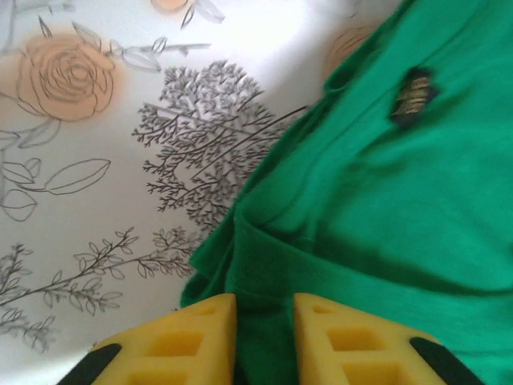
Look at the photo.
How long do you think the small dark label located at x=418, y=92 is?
Around 0.021 metres
What is the true 3D distance from the green cloth located at x=374, y=216 to the small dark label located at x=418, y=92?
Around 0.045 metres
How far does the camera sit from the small dark label located at x=418, y=92?
Around 0.105 metres
